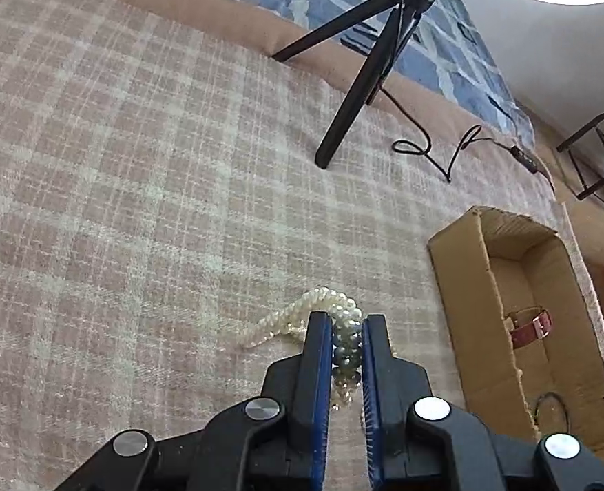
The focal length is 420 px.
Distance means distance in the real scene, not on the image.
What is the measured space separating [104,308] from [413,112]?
1.402ft

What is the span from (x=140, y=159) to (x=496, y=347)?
29.7 centimetres

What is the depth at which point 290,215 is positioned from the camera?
0.327 m

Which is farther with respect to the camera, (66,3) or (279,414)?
(66,3)

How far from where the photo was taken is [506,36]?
154.7cm

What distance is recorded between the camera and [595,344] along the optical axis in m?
0.366

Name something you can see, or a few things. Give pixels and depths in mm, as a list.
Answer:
- plaid blanket [31, 196]: 225 mm

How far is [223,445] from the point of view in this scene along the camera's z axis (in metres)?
0.072

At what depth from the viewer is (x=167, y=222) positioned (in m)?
0.270

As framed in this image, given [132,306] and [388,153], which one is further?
[388,153]

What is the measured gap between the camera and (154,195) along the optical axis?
27.3cm

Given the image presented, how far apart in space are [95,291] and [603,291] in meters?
1.734

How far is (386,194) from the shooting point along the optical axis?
15.70 inches

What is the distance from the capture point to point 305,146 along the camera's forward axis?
1.240ft

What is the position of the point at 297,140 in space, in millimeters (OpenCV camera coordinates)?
(-4, -94, 376)

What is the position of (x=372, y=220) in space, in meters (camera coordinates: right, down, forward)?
(0.062, -0.022, 0.368)

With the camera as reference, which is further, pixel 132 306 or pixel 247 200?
pixel 247 200

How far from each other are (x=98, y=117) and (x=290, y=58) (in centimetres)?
23.0
